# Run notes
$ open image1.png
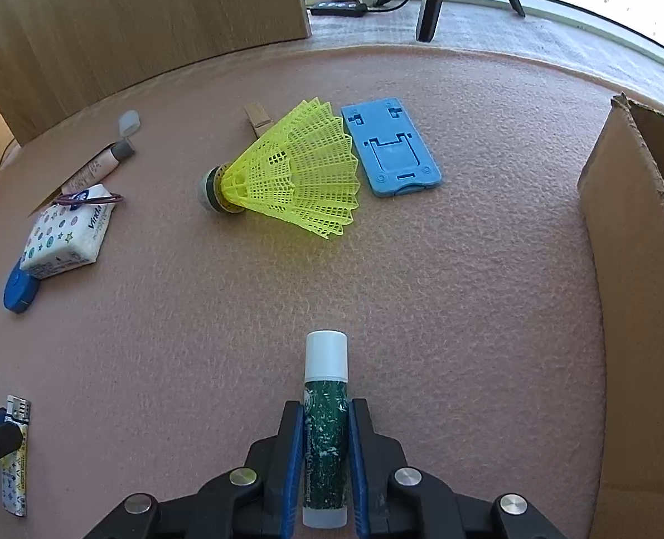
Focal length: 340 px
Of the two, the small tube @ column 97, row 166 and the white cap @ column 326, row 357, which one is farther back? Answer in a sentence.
That would be the small tube.

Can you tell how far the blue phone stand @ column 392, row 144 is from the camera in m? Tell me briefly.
0.175 m or so.

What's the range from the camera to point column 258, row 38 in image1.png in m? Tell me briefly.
Depth: 0.293 m.

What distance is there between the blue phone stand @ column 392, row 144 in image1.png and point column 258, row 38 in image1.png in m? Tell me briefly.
Just about 0.236 m.

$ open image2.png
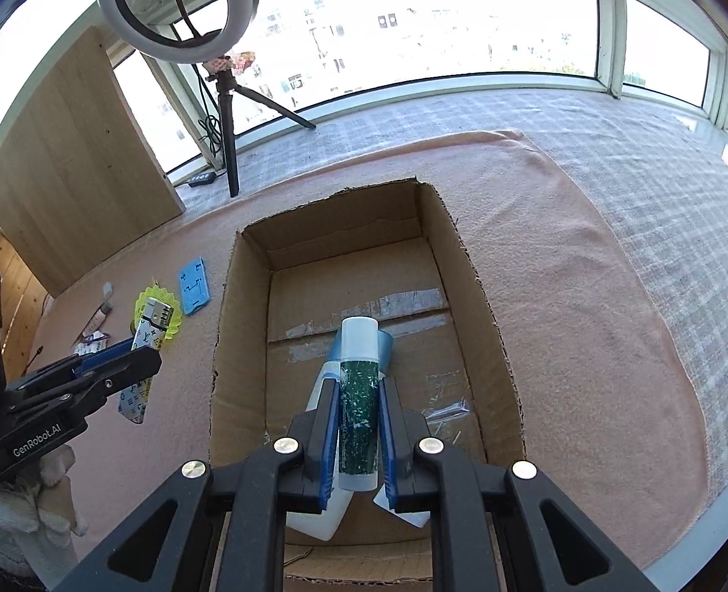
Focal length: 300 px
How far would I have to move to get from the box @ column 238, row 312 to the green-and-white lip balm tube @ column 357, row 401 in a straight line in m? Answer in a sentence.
I'd say 0.147 m.

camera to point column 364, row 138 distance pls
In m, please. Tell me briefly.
Looks like 0.409 m.

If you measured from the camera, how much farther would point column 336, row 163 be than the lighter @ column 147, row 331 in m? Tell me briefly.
0.225 m behind.

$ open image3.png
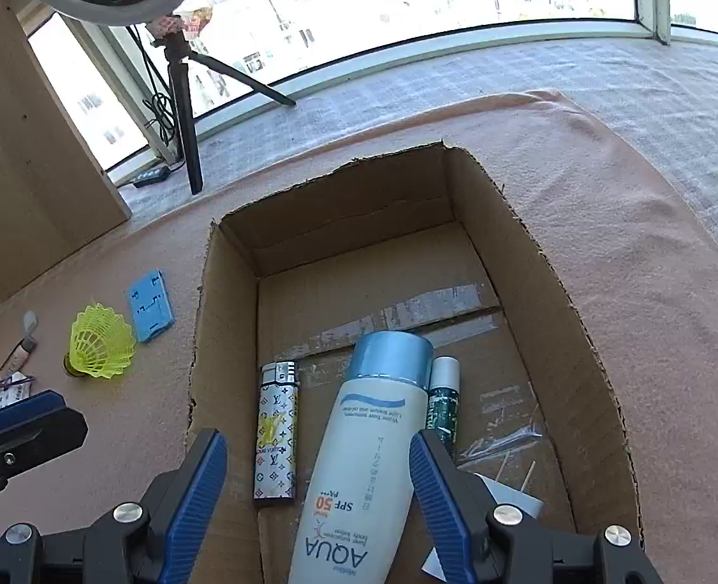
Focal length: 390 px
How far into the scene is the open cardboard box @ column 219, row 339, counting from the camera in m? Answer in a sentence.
Its depth is about 0.205 m.

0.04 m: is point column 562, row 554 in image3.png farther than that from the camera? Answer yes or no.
Yes.

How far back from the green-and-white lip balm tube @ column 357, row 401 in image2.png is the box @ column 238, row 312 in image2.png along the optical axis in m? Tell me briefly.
0.111 m, approximately.

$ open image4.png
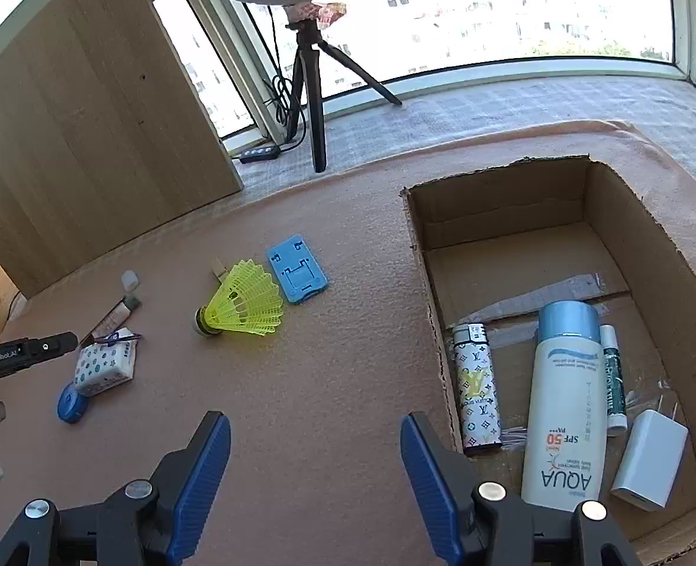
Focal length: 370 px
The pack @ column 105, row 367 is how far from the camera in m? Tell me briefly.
About 0.283 m from the camera.

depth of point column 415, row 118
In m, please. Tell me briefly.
0.461 m or so.

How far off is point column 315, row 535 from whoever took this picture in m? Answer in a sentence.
The camera is 0.176 m from point column 315, row 535.

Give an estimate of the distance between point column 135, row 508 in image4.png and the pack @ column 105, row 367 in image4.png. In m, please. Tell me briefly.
Looks like 0.292 m.

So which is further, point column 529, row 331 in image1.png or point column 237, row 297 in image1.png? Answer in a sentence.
I'd go with point column 237, row 297 in image1.png.

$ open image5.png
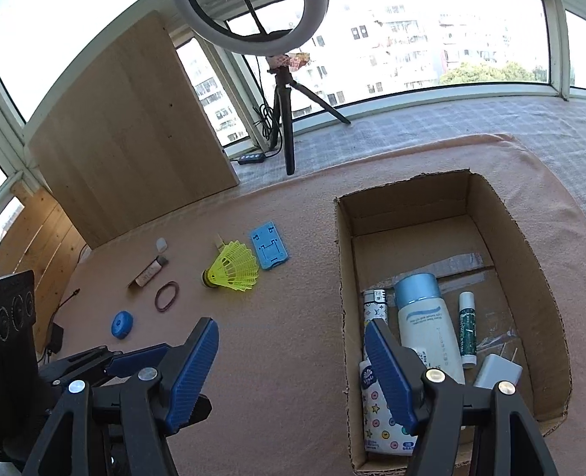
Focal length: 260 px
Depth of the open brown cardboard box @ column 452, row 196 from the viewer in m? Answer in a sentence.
It's 0.256 m away.

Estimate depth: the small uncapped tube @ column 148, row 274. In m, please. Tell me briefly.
0.405 m, roughly.

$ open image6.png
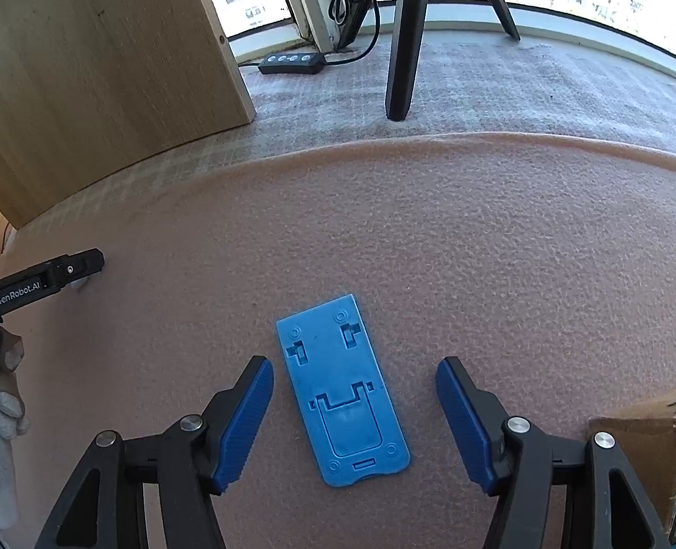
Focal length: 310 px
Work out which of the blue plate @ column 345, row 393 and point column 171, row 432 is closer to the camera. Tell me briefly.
point column 171, row 432

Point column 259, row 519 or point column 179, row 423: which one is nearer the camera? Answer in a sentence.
Point column 179, row 423 sits closer.

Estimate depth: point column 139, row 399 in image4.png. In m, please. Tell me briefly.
0.282 m or so.

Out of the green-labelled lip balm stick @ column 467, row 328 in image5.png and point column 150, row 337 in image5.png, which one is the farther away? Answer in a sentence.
I think point column 150, row 337 in image5.png.

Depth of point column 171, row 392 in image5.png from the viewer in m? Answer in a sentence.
It's roughly 0.063 m from the lens.

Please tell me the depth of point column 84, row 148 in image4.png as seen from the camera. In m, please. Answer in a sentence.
It's 0.394 m away.

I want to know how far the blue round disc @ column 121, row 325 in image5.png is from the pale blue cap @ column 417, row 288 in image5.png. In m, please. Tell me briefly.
Somewhere around 0.417 m.

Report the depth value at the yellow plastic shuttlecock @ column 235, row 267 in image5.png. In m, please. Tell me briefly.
0.311 m from the camera.

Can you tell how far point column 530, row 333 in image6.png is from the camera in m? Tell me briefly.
0.113 m or so.

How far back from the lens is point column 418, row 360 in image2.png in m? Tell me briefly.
Maybe 0.210 m.

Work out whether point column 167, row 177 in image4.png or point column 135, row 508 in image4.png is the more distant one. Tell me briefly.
Farther: point column 167, row 177 in image4.png

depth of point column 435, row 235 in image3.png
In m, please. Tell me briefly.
Depth: 0.263 m.

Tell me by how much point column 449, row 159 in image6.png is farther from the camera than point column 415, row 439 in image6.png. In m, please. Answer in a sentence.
Point column 449, row 159 in image6.png sits 0.049 m further back.

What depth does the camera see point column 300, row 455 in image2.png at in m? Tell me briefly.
About 0.073 m.

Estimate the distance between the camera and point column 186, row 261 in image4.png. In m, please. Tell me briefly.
Somewhere near 0.396 m.

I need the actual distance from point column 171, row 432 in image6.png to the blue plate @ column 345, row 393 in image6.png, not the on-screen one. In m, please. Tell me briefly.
Just about 0.069 m.

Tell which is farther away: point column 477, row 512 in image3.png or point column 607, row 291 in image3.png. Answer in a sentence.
My answer is point column 607, row 291 in image3.png.

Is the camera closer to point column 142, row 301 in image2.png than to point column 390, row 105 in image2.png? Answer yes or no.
Yes.

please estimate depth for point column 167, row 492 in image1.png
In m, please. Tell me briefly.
Maybe 0.112 m.

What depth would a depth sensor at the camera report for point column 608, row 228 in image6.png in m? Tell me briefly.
About 0.118 m from the camera.

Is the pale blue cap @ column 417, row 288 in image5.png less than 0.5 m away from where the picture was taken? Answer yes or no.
Yes.

